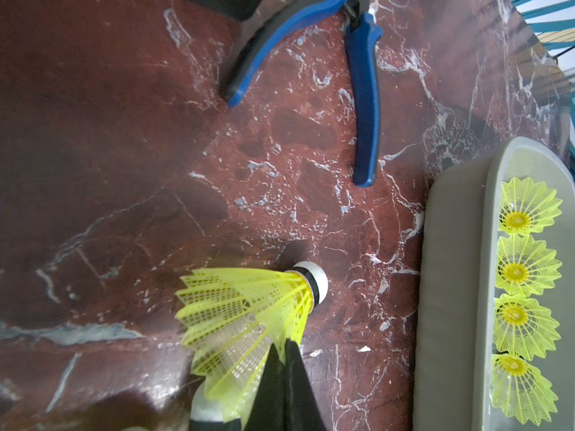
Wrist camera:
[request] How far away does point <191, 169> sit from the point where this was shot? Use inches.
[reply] Approximately 4.9 inches.
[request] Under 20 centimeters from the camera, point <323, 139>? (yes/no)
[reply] Yes.
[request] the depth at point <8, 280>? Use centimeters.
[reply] Approximately 9.0 centimeters.
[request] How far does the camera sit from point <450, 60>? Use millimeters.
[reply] Somewhere near 265 millimeters.
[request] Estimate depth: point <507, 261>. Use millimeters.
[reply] It's roughly 297 millimeters from the lens.
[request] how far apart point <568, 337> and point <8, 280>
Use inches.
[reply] Straight line: 20.3 inches.
